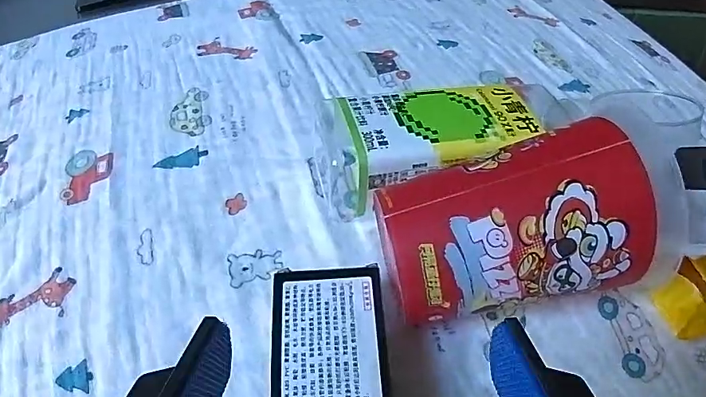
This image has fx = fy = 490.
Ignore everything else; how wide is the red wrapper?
5.7 centimeters

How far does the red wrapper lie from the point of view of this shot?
16.8 centimeters

